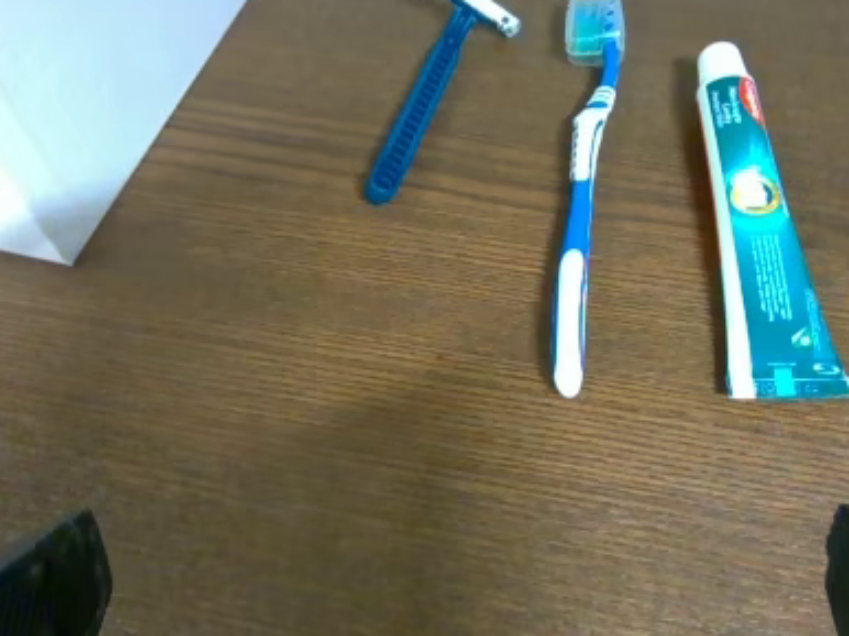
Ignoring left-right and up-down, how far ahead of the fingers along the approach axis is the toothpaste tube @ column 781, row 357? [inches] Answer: Something like 4.4 inches.
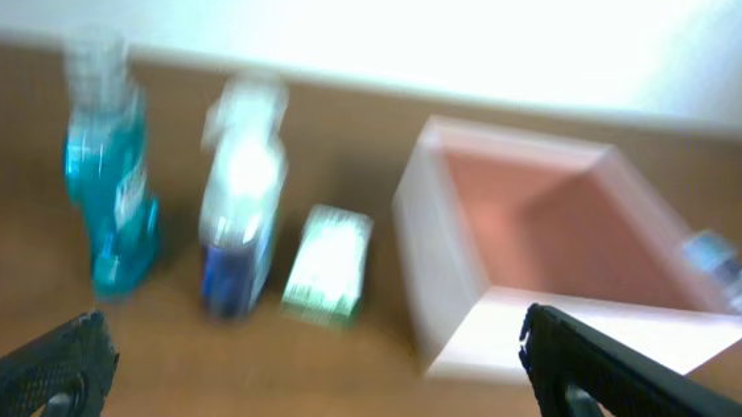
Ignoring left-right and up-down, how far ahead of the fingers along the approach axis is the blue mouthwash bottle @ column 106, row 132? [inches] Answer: Something like 6.1 inches.
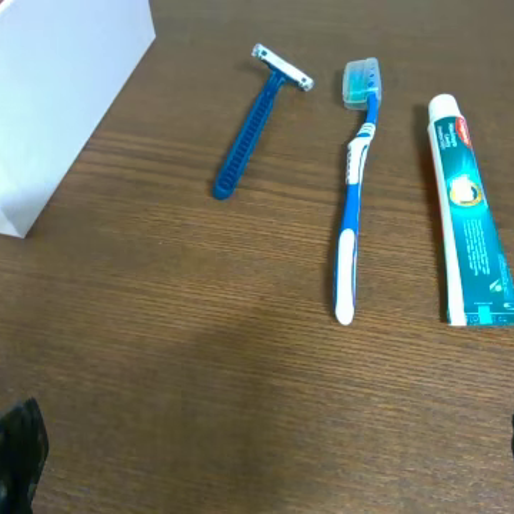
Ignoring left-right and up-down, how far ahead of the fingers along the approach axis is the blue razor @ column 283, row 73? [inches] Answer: Something like 9.8 inches.
